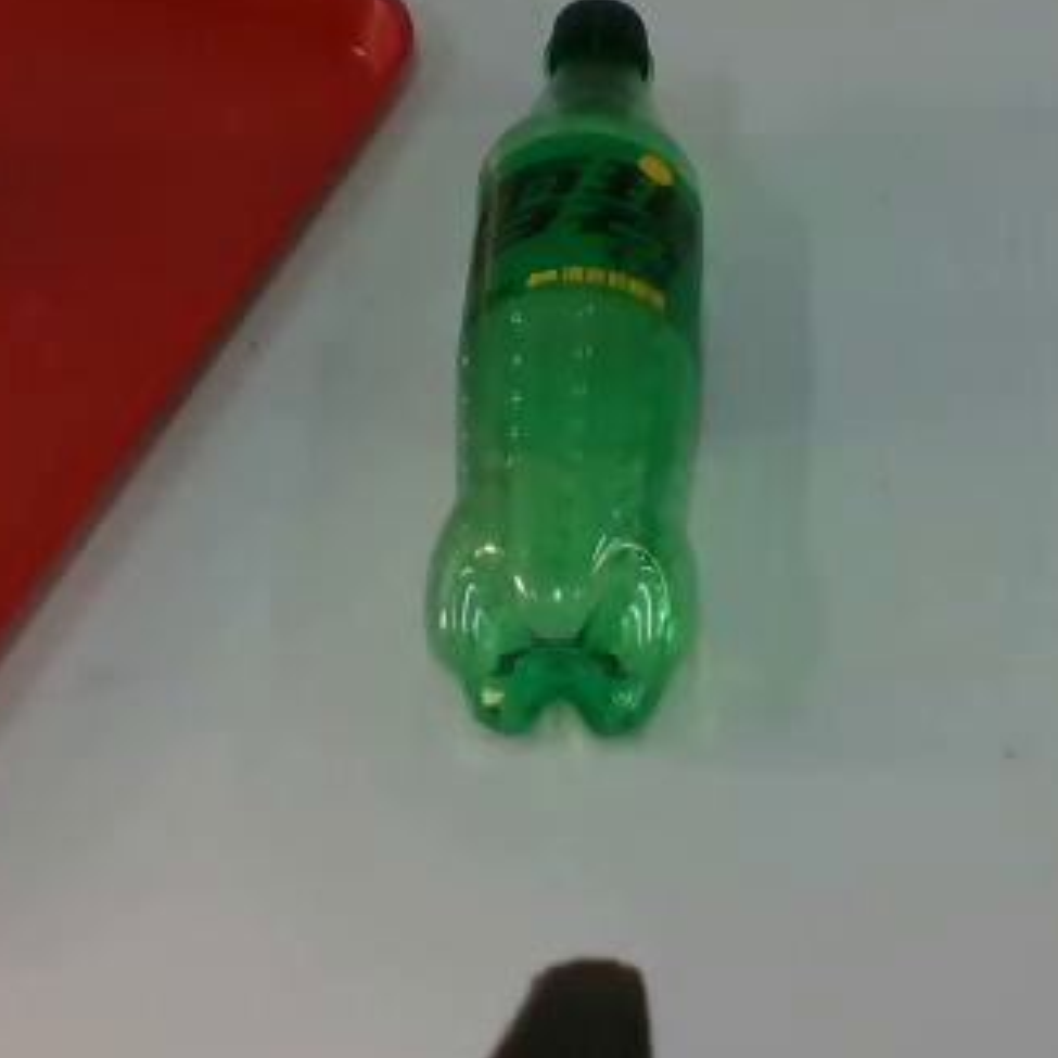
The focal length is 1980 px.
1. If you were moving the red tray at (83,83) instead, would you move it right or left, as the camera sees it, to put it dead centre? Answer in JSON.
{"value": "right"}
2. Which side edge of the image, left or right, would the red tray at (83,83) reach if pushed sideways along the longest route out? Answer in JSON.
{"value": "right"}
